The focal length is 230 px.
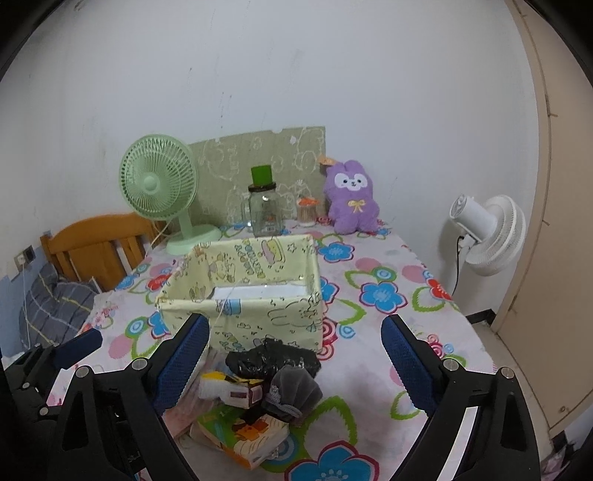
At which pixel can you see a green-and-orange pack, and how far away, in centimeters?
(245,437), 14.0 centimeters

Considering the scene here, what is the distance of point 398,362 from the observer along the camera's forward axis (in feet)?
0.295

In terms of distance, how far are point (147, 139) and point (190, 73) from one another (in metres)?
0.308

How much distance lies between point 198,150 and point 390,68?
25.60 inches

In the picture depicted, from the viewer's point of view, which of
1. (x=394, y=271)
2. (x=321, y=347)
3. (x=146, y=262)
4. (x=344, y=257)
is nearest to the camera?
(x=321, y=347)

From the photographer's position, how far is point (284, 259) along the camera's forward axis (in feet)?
1.191

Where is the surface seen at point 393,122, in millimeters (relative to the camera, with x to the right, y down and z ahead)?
(302, -403, 569)

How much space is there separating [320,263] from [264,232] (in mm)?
185

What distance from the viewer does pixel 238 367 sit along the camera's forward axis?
215 millimetres

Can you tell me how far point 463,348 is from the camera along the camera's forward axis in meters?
0.228

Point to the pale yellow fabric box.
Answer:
[259, 318]

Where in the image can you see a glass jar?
[265, 211]

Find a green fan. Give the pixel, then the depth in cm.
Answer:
(159,185), 42.9 cm

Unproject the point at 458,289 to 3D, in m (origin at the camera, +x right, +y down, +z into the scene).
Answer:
(0.788, 0.176, 0.888)

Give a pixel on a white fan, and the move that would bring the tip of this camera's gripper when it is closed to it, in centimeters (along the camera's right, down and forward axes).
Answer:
(489, 233), offset (61.1, -9.9, 39.2)

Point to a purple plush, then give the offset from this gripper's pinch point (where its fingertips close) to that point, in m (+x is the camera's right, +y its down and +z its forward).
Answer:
[352, 200], offset (0.146, -0.172, 0.428)

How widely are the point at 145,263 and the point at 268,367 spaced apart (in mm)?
501

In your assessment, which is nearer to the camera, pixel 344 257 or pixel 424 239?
pixel 344 257

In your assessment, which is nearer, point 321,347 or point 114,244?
point 321,347

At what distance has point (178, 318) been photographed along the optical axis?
236mm

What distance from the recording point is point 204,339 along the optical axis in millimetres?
102

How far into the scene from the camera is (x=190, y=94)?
0.514 meters

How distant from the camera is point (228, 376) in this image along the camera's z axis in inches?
7.06
